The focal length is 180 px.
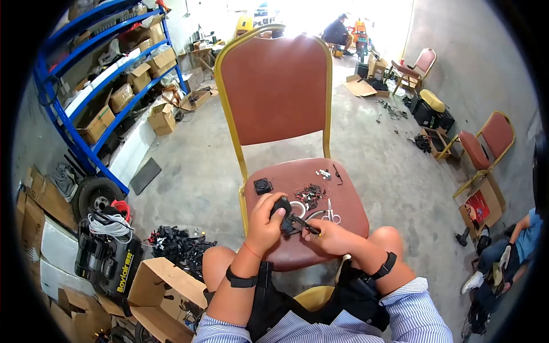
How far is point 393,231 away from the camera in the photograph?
42.2 cm

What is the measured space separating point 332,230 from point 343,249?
52mm

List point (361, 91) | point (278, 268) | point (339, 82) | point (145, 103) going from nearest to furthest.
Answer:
point (278, 268) → point (145, 103) → point (361, 91) → point (339, 82)

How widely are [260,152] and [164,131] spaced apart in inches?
42.60

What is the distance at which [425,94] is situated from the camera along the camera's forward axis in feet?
4.137

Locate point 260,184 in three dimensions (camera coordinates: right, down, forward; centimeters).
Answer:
(-6.2, 3.5, 58.6)

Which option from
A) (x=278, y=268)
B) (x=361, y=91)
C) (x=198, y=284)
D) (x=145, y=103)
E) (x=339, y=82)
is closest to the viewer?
(x=278, y=268)

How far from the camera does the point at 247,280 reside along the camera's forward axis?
1.048 feet

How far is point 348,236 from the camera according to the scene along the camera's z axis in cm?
34.9

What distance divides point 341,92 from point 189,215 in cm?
192.9

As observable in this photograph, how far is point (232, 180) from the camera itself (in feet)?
3.855

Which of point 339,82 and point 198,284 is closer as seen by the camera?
point 198,284

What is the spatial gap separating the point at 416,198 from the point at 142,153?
2.414 m

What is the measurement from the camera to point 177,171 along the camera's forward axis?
4.004 feet

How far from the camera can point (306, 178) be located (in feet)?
2.049

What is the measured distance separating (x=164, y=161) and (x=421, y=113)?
8.940 ft

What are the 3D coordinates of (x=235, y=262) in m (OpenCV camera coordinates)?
(-0.094, 0.192, 0.340)

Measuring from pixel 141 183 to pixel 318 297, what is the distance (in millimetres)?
1559

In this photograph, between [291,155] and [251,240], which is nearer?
[251,240]

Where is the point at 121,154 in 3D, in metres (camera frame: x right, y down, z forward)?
(-1.415, -0.182, 1.096)

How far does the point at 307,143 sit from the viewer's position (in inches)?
53.50

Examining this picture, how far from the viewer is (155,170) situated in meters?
1.261

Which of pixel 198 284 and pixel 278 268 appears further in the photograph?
pixel 198 284
